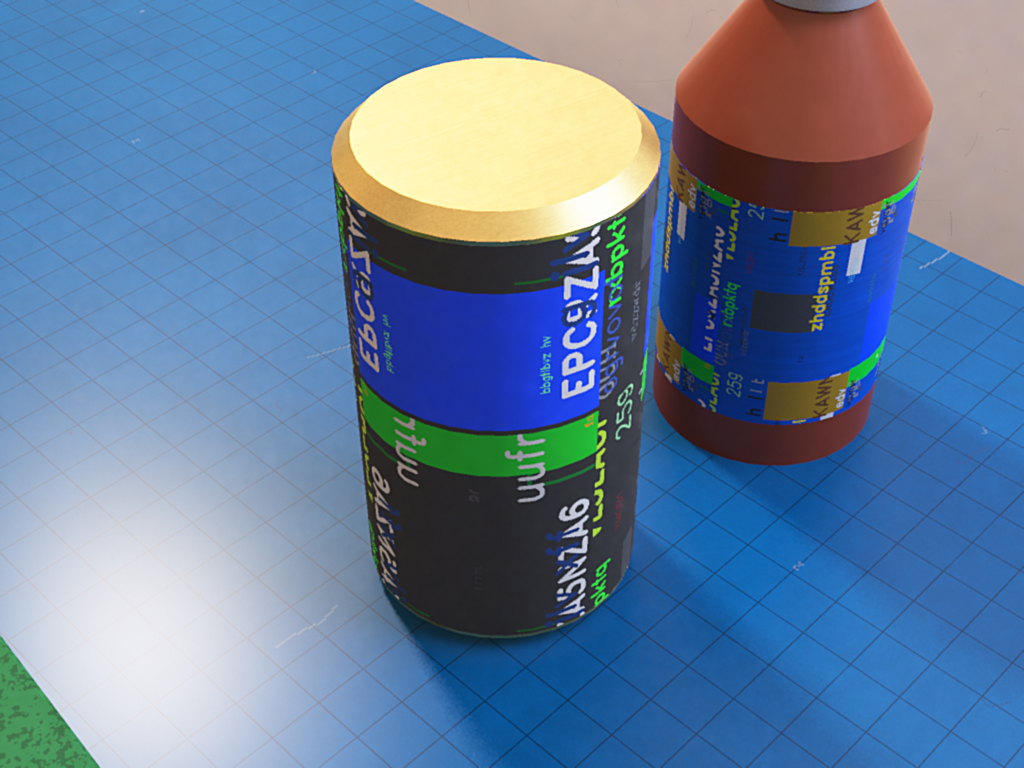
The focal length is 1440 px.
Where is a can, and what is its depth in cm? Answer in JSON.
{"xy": [498, 335], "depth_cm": 28.0}
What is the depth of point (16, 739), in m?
0.288
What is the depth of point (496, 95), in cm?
29.7
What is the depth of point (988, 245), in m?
0.631
